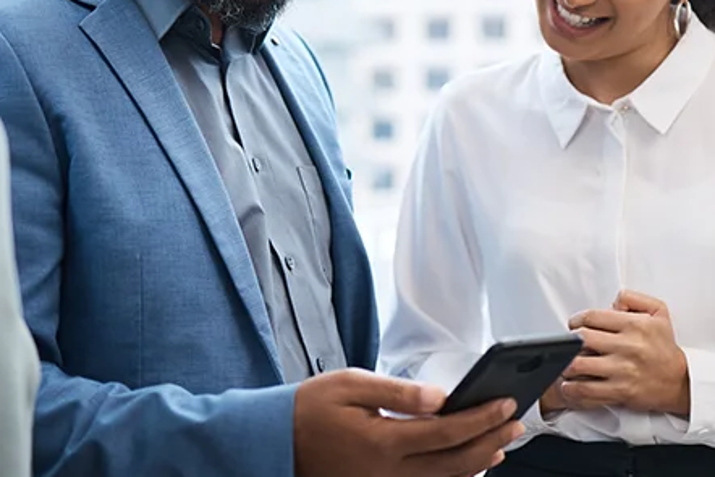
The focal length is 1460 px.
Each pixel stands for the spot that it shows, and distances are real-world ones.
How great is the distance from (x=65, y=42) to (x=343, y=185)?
45cm

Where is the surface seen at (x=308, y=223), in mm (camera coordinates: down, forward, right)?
(-18, 1817, -61)

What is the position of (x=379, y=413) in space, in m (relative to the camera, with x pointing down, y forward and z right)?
(0.17, 1.43, 0.02)

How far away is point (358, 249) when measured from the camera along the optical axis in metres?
1.88

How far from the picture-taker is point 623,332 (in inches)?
69.9

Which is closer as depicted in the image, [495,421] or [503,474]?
[495,421]

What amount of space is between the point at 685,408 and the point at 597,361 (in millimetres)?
130

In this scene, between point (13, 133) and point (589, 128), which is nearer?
point (13, 133)

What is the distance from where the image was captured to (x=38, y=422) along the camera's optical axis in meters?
1.46

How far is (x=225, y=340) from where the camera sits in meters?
1.61

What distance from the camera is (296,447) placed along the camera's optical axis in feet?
4.67

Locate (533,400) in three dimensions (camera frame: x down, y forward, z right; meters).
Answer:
(0.16, 1.52, 0.18)

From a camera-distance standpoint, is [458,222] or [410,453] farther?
[458,222]

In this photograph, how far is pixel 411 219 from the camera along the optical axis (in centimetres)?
206

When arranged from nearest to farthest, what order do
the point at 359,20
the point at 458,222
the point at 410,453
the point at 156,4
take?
the point at 410,453 → the point at 156,4 → the point at 458,222 → the point at 359,20

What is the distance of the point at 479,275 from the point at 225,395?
0.69 metres

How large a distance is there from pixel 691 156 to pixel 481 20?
1039mm

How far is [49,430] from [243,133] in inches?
19.3

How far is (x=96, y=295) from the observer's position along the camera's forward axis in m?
1.57

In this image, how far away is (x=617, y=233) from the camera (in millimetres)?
1892

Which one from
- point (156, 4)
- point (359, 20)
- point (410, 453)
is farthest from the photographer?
point (359, 20)

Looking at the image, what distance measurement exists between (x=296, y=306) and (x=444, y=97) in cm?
47

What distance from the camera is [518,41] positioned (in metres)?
2.86
